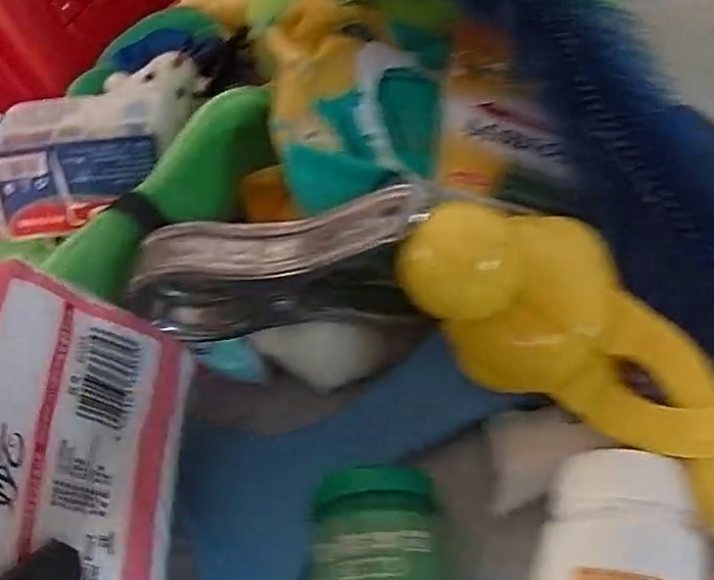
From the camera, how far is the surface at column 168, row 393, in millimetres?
200 mm.
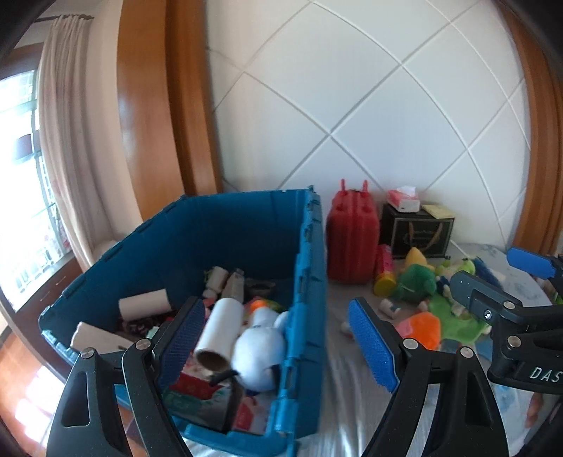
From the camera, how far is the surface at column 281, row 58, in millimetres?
581 mm.
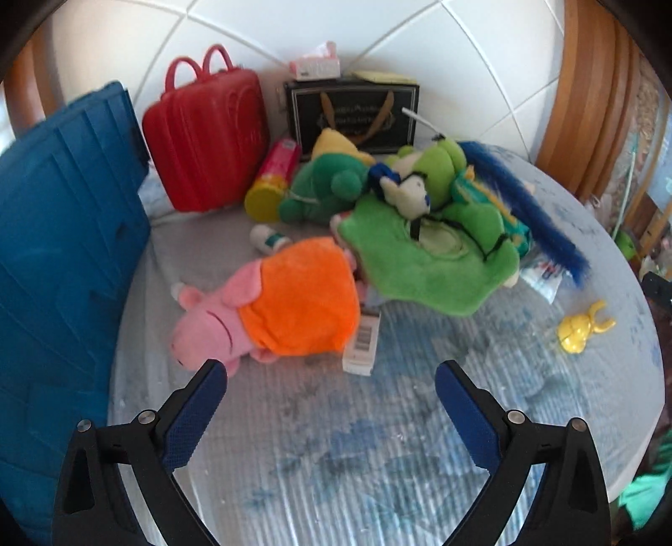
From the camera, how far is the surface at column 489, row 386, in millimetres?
227 mm.
